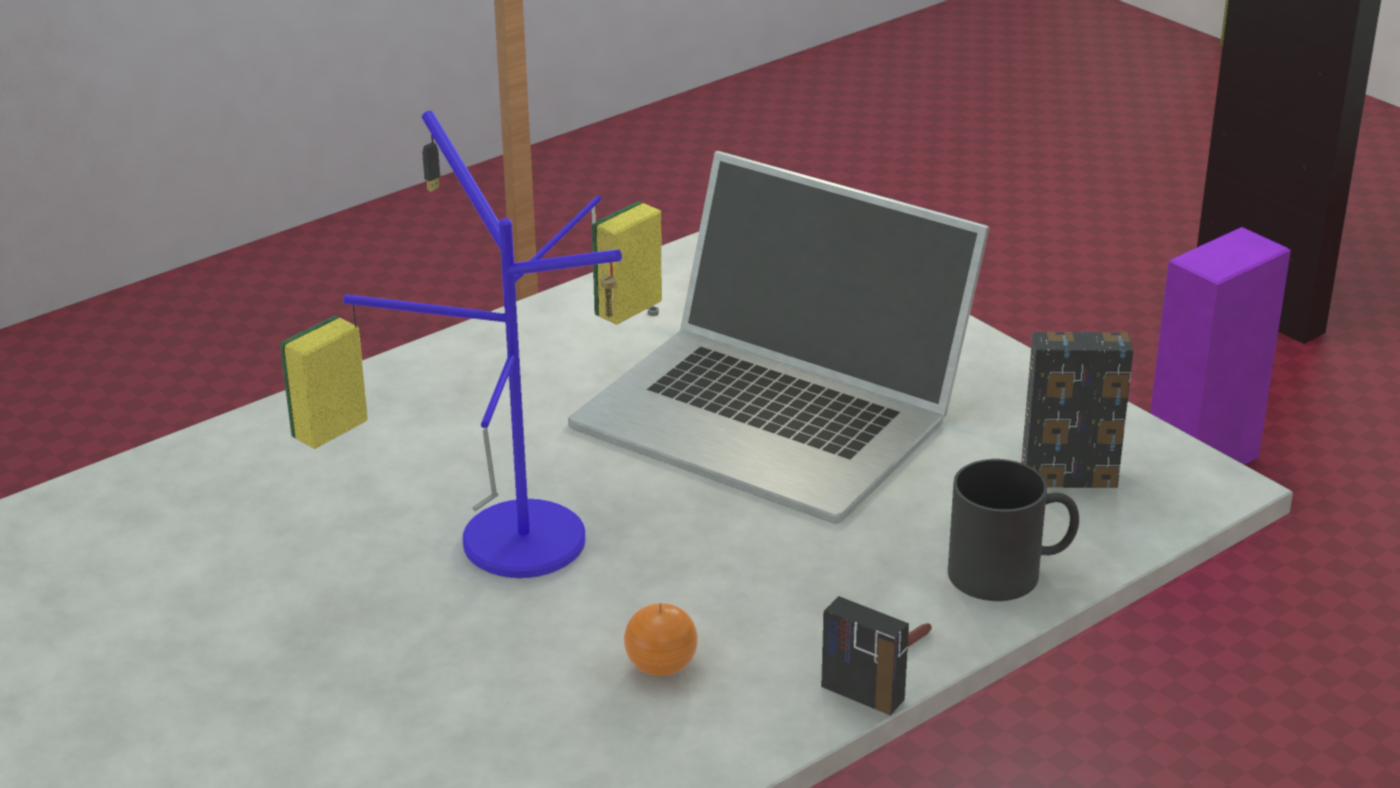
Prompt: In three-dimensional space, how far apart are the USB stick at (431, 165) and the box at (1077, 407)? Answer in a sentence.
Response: A string stretched from the USB stick at (431, 165) to the box at (1077, 407) would measure 0.70 m.

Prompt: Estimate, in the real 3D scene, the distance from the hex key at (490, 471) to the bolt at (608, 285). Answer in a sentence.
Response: A straight line from the hex key at (490, 471) to the bolt at (608, 285) would be 0.21 m long.

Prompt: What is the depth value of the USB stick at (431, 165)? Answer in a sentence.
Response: Seen from the camera, the USB stick at (431, 165) lies at a depth of 2.18 m.

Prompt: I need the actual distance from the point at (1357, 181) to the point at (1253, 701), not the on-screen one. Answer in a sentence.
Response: The actual distance between the point at (1357, 181) and the point at (1253, 701) is close to 1.88 m.

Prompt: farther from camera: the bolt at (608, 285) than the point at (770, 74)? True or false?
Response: False

